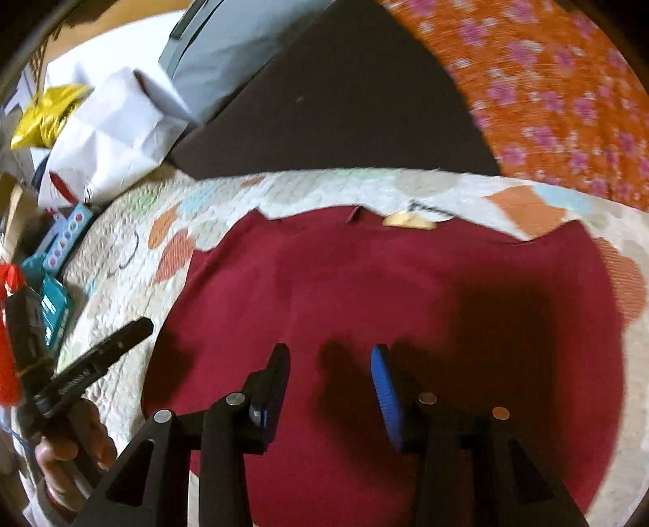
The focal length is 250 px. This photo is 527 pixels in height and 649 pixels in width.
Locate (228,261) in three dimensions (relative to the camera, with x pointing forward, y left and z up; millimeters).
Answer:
(226, 94, 24)

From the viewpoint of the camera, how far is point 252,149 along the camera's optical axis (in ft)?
1.196

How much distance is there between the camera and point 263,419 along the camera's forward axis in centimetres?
7.0

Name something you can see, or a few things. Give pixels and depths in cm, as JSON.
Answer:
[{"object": "shirt", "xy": [364, 283], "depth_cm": 17.1}]

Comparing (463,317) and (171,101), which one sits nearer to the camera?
(463,317)

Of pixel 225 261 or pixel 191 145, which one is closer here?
pixel 225 261

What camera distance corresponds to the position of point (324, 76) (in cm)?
22.6

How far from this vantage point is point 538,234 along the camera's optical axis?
16.3 centimetres

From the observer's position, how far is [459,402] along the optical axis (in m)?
0.109

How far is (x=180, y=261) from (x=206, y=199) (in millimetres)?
132

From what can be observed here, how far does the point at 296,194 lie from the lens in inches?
11.53

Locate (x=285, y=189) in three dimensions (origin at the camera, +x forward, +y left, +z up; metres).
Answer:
(0.311, 0.055, 0.129)

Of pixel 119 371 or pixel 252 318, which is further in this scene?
pixel 119 371

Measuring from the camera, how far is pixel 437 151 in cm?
25.5

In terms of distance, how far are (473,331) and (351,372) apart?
0.253ft

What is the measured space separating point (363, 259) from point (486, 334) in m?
0.102

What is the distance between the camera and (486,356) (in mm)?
118

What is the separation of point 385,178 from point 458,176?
0.294ft
